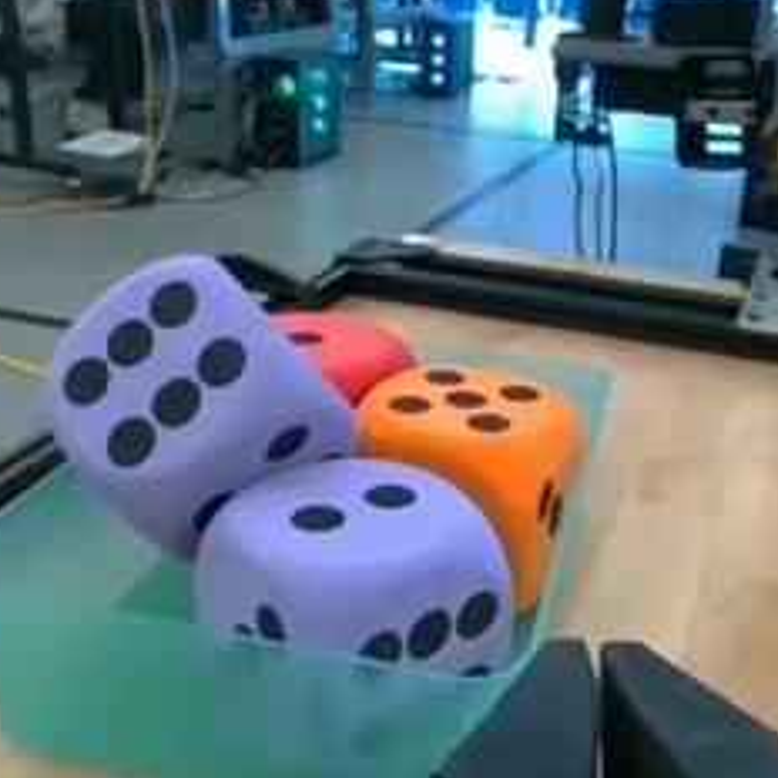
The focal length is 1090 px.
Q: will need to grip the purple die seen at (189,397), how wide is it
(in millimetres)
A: 76 mm
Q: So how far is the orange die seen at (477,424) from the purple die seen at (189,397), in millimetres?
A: 114 mm
